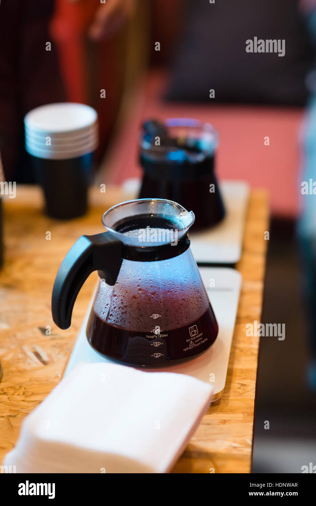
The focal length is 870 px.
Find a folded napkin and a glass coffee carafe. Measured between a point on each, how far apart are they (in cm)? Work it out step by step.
Folded napkin: at (111, 422), depth ≈ 64.6 cm
Glass coffee carafe: at (139, 285), depth ≈ 71.6 cm
Difference across the image ≈ 10.1 cm
Depth difference = 71.6 - 64.6 = 7.0 cm
Straight-line distance = sqrt(difference across the image^2 + depth difference^2) = sqrt(10.1^2 + 7.0^2) = 12.3 cm
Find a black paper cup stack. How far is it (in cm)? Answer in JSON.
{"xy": [63, 154], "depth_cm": 102.1}
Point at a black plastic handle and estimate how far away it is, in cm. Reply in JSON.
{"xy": [81, 269], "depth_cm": 69.4}
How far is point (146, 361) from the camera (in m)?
0.722
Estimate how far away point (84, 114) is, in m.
1.066
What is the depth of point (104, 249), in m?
0.692
